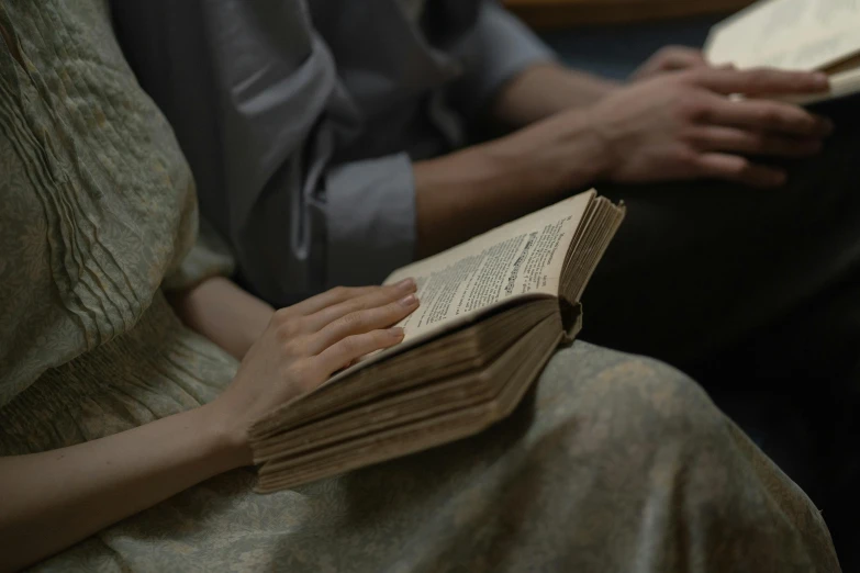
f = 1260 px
The depth at the open book at pixel (448, 349) is 0.600 metres.
From the camera's viewpoint, the farther of the shirt cuff at pixel (369, 220) and pixel (242, 395) is the shirt cuff at pixel (369, 220).
Of pixel (461, 220) and pixel (293, 322), the camera is closer to pixel (293, 322).
In this image, the depth of pixel (435, 429) is roughly 0.605 metres.
